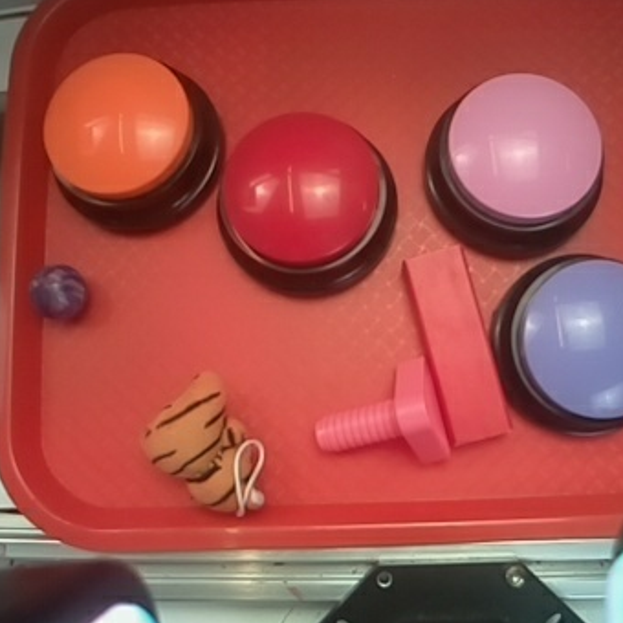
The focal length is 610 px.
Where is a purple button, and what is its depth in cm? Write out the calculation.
Position in the image: (524, 147)
Edge pixels: (501, 75), (549, 218)
Span in pixels = √((549 − 501)² + (218 − 75)²) = 151 px
True span ≈ 7.0 cm
Distance from the camera = focal length × true span / span in pixels = 610 × 7.0 / 151 = 28.3 cm
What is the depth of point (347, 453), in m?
0.291
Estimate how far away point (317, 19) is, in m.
0.308
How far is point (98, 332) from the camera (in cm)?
29.5
